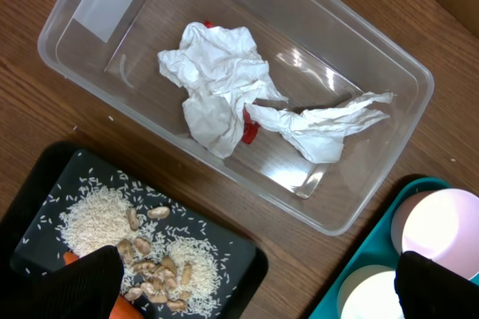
How far is the black tray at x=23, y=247 from me, looking through this camera?
1. 0.984 meters
2. 0.568 meters
3. 0.328 meters
3
Need the left-right offset of the black tray wrt the fingertips.
1. 0.273 meters right
2. 0.273 meters left
2
Left/right offset of the pink bowl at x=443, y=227 with respect to the end effector?
1. 0.243 meters right
2. 0.243 meters left
1
